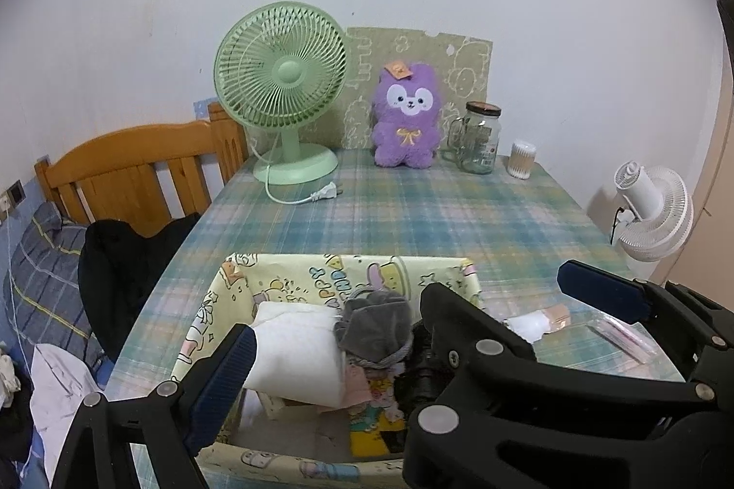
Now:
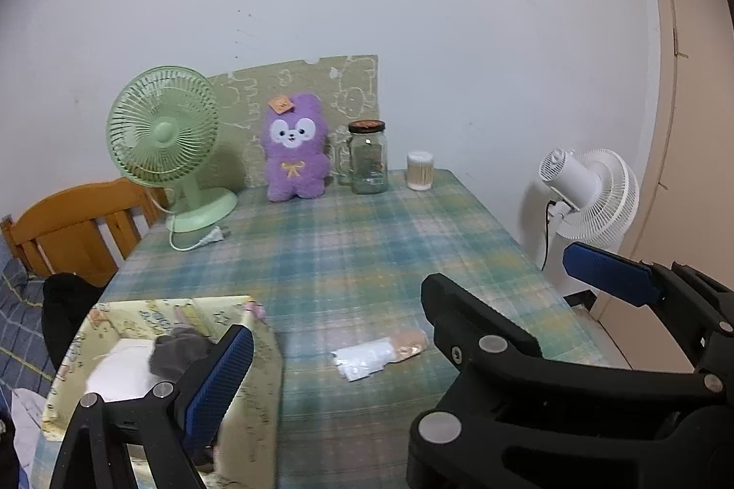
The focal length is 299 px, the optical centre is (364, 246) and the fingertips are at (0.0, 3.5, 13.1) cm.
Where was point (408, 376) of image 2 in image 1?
[558, 346]
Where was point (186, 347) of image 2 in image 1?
[393, 313]
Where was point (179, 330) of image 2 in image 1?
[380, 293]
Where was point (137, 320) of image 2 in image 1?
[298, 279]
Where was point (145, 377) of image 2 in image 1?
[330, 351]
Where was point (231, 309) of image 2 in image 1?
[443, 272]
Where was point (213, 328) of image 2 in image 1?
[409, 291]
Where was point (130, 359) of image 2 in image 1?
[298, 329]
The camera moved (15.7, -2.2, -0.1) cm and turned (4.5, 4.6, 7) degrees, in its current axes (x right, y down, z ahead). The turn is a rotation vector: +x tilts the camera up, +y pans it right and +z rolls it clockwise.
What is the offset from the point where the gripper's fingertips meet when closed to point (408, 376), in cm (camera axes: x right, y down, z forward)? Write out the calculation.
Same point in image 1: (558, 346)
Lens distortion: too large to triangulate
Estimated depth: about 26.8 cm
Right of the camera: about 4.3 cm
Down from the camera: about 12.6 cm
From the fingertips = (right, down, depth) - fingertips = (4.3, 12.6, 26.8) - (0.0, 3.5, 13.1) = (4.3, 9.1, 13.7) cm
Between the fingers? no
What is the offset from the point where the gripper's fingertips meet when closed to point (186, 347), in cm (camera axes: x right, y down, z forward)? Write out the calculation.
Same point in image 1: (393, 313)
Lens distortion: too large to triangulate
Estimated depth: about 20.1 cm
Right of the camera: about -14.4 cm
Down from the camera: about 8.2 cm
From the fingertips = (right, down, depth) - fingertips = (-14.4, 8.2, 20.1) - (0.0, 3.5, 13.1) = (-14.4, 4.7, 7.0) cm
Between the fingers? no
